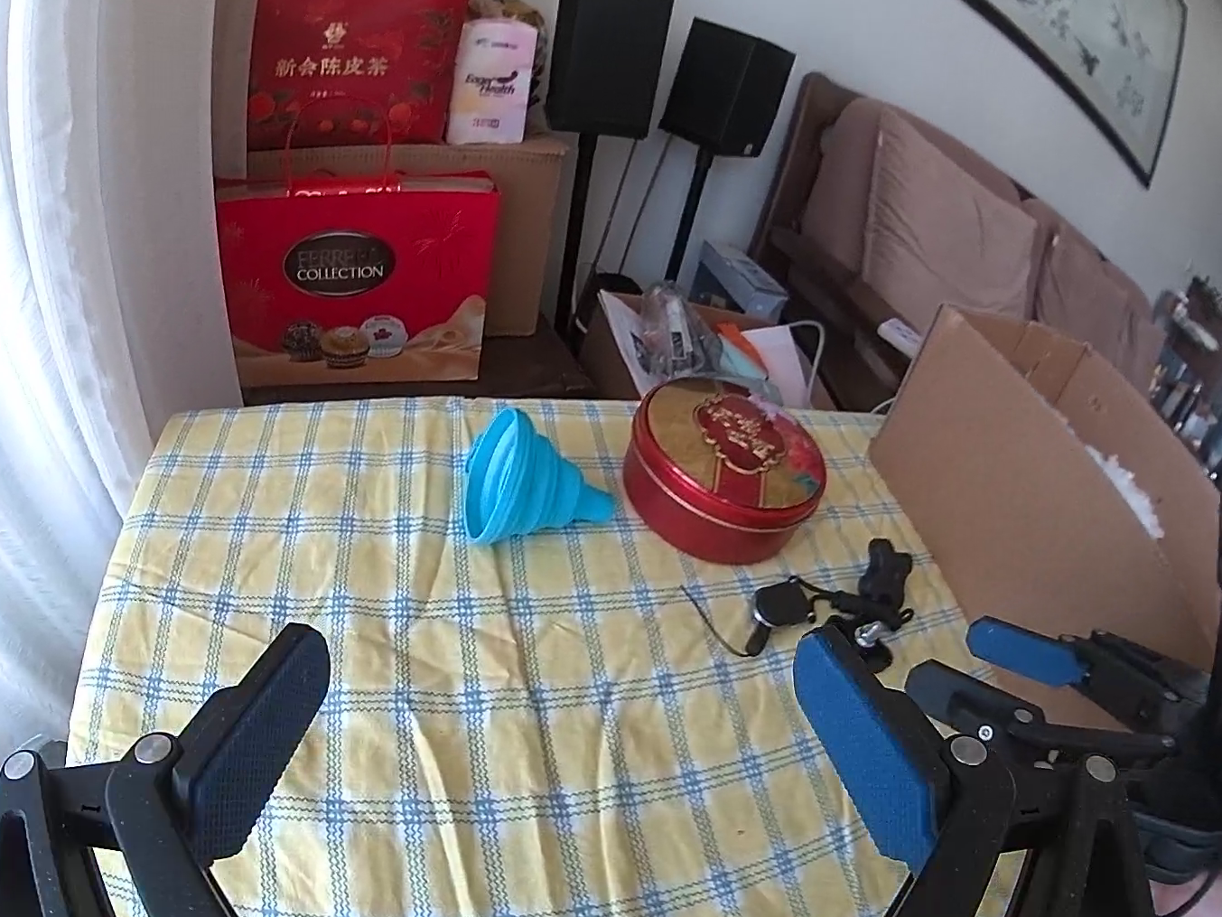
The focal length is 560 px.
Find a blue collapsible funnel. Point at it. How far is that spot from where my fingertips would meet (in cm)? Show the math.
Where the fingertips would meet: pixel (558, 617), depth ≈ 13.1 cm
Blue collapsible funnel: pixel (525, 476), depth ≈ 24.7 cm
Ahead = object depth − fingertip depth = 24.7 − 13.1 = 11.6 cm
Right of the fingertips ≈ -1.5 cm
Down from the fingertips ≈ -3.3 cm
Straight-line distance = √(ahead² + right² + down²) = √(11.6² + (-1.5)² + (-3.3)²) = 12.2 cm
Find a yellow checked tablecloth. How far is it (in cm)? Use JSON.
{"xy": [475, 747], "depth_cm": 20.0}
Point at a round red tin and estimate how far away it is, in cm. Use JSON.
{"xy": [723, 481], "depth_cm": 26.6}
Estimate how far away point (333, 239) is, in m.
0.49
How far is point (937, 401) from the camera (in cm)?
31.2
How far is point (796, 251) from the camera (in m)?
0.91
